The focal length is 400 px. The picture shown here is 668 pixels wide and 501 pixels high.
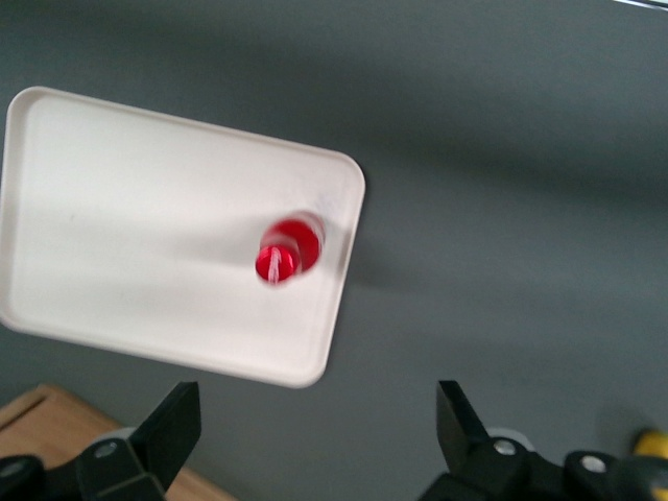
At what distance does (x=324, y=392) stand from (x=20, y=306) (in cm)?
36.4

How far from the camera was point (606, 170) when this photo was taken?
0.440 metres

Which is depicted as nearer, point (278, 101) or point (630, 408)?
point (278, 101)

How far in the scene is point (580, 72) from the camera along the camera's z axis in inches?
16.64

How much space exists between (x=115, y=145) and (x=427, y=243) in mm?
356

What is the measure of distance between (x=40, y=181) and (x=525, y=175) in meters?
0.531

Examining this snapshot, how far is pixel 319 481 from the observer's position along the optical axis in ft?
1.629

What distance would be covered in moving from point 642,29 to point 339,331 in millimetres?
455

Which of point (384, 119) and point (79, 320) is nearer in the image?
point (384, 119)

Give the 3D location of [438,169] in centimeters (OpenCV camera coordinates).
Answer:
(10.9, -8.9, 43.7)

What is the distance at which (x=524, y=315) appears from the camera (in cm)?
46.6

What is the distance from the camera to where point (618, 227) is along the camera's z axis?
450mm

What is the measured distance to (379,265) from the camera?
45.4 cm

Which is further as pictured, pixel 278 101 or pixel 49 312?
pixel 49 312

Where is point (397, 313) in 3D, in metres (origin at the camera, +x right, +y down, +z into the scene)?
(0.067, 0.072, 0.463)

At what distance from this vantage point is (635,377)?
0.481 meters

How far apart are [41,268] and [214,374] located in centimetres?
22.9

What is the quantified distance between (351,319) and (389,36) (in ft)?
1.013

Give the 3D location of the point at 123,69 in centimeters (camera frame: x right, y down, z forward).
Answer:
(-22.5, -19.0, 41.6)

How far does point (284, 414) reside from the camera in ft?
1.579

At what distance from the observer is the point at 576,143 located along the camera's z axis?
435mm
